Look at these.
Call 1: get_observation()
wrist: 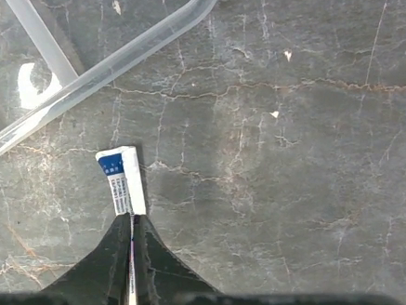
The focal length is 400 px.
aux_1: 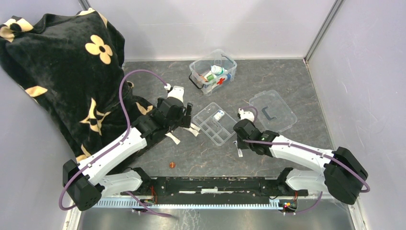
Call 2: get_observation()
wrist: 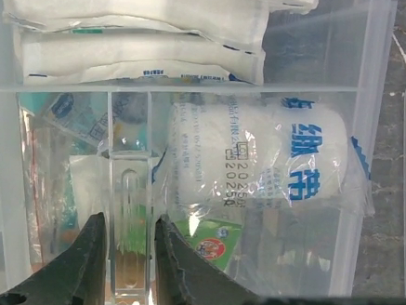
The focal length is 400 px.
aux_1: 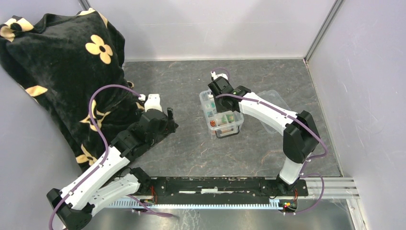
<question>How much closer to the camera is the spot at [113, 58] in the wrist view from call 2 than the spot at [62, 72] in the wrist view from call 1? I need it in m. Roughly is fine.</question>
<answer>0.04m</answer>
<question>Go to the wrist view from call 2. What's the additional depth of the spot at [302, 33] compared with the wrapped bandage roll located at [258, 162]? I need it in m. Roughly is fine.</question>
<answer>About 0.13m</answer>
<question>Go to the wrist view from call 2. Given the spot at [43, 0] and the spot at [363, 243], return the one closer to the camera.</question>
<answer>The spot at [43, 0]</answer>
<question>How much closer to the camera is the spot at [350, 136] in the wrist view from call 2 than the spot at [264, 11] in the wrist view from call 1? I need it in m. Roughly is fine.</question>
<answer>0.03m</answer>
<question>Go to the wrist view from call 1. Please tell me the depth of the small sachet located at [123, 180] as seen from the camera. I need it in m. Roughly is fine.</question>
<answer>About 0.18m</answer>
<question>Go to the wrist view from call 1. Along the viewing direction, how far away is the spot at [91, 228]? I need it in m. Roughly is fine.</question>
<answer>About 0.18m</answer>
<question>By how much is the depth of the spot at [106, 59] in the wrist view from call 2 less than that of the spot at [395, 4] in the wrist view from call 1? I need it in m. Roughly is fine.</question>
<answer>0.04m</answer>
